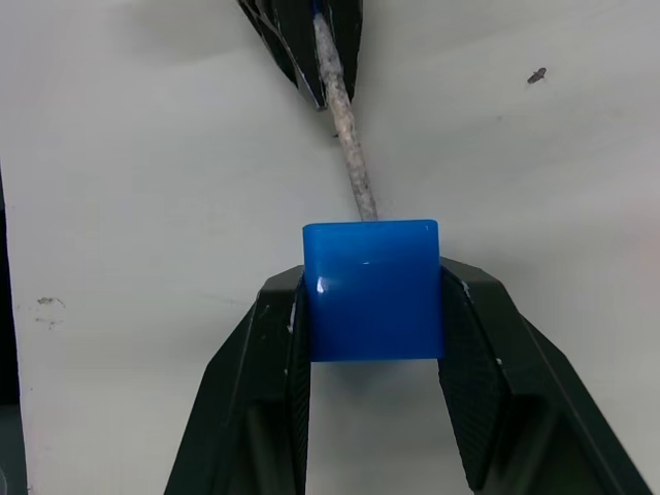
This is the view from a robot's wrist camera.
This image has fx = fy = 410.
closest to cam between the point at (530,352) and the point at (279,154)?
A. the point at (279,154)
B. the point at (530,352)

B

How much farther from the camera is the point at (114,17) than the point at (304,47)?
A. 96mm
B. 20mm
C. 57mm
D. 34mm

D

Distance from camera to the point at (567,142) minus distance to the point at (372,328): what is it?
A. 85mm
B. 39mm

B

